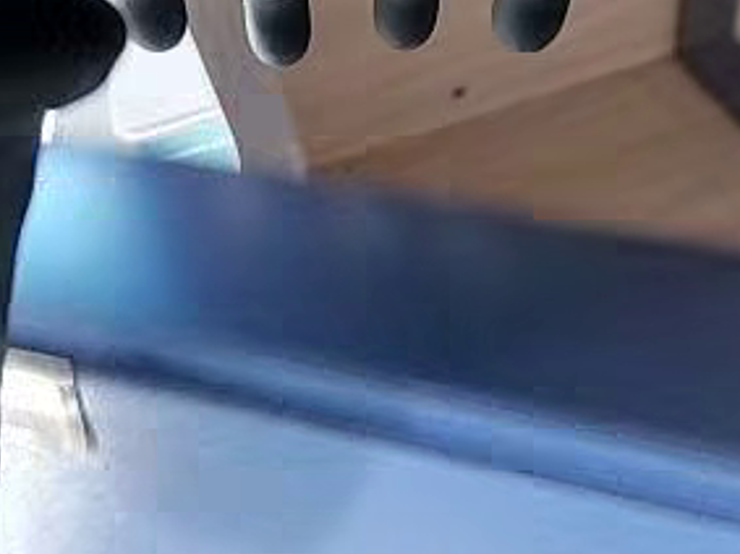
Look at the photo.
From the camera, how far is the surface at (x=623, y=327) (meters)? Digits only.
0.112
Depth to the surface at (x=652, y=382), please. Use meters. Digits only.
0.111
I'd like the distance from the camera to the surface at (x=615, y=550). Use meters. Digits only.
0.136
